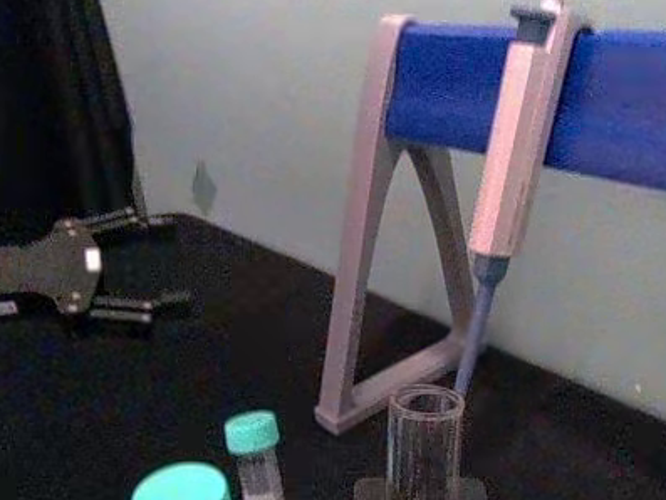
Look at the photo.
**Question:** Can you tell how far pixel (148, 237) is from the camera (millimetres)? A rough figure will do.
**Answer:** It's roughly 480 mm from the lens.

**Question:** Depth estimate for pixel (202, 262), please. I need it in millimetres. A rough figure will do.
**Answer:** I'd say 790 mm.

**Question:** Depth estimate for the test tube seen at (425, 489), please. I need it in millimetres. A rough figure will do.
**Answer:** 139 mm.

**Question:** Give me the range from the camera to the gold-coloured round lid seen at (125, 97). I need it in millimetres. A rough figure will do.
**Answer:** There isn't a gold-coloured round lid in this view.

